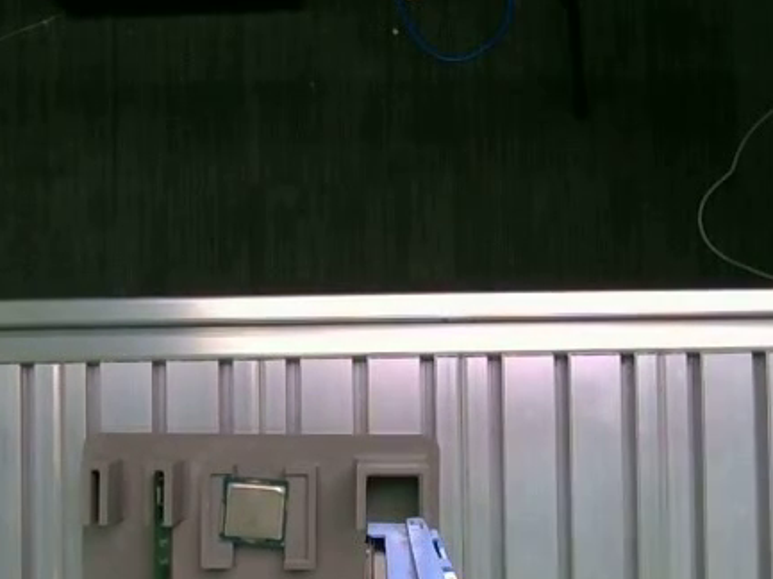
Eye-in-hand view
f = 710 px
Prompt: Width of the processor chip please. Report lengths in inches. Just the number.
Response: 1.3

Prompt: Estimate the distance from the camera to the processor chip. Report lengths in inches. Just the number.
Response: 15.5

